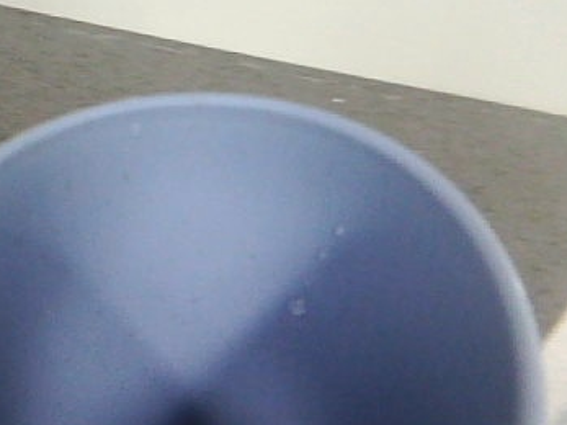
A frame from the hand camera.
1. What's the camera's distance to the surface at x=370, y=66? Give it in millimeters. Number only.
466
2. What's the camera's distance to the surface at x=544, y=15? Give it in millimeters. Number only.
457
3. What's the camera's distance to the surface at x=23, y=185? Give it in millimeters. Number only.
108
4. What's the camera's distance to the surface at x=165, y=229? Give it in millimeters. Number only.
126
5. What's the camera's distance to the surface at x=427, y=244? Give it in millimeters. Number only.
111
